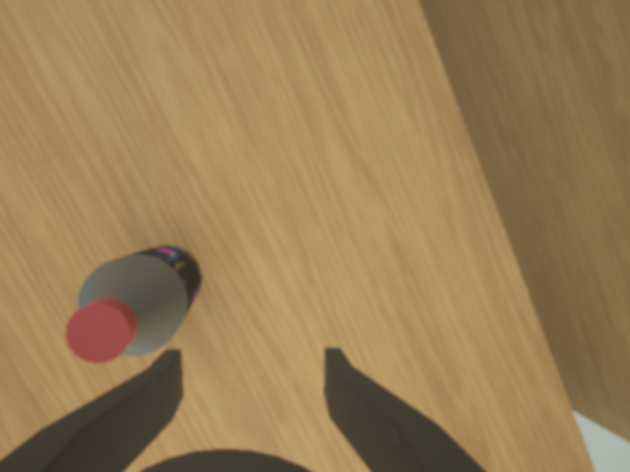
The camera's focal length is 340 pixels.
Quick one: depth of the bottle located at <140, 297>? I need it in centimeters. Answer: Roughly 18.3cm.
Find the real distance, not the image one, between the spot at <463, 61> and the bottle located at <140, 297>. I need it in centimeters. Answer: Approximately 59.6cm.
Determine whether the spot at <426, 209> or the spot at <130, 74> is closer to the camera. Answer: The spot at <130, 74> is nearer the lens.
Depth of the spot at <557, 438> from the viewer? I need it in centimeters. Answer: Roughly 42.5cm.
Camera-to-spot at <463, 61> range? I need it in centimeters. Answer: 57.8cm or so.
Note to self: check how much farther the spot at <526, 61> is from the camera than the spot at <20, 225>. I need it in centimeters. Answer: Depth difference is 19.9cm.
Camera-to-spot at <187, 9> range? I need it in centimeters. Answer: 31.7cm, roughly.
